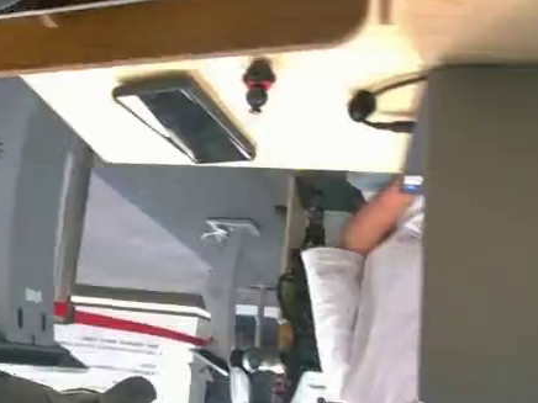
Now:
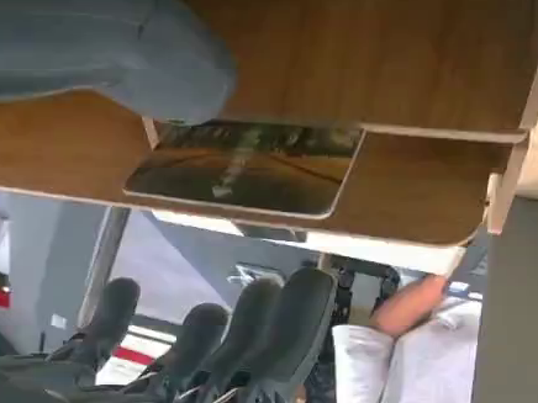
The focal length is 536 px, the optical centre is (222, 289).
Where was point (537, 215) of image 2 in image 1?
[458, 82]
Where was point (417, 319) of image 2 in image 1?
[384, 233]
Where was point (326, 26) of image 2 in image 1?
out of view
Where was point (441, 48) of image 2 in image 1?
out of view
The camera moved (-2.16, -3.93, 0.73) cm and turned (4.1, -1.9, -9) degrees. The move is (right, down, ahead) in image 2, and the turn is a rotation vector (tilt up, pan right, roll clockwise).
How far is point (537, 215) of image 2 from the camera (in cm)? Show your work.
Same point in image 1: (458, 82)
Lens distortion: small
With the camera's turn undone = (458, 82) rotated by (-4.1, 1.9, 9) degrees = (500, 162)
Parallax in y = 162 - 215 = -53 px
Pixels from centre = 162 - 289 = -127 px
Depth = (focal length · move down - pixels from centre · move ahead) / parallax = (536 · (-3.93) - (-127) · 0.73) / (-53) = (-2106.48 - (-92.71)) / (-53) = -2013.77 / (-53) = 38.0 cm
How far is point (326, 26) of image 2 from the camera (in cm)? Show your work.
Same point in image 1: out of view, so can't triangulate
Depth by eye ≈ 14.7 cm
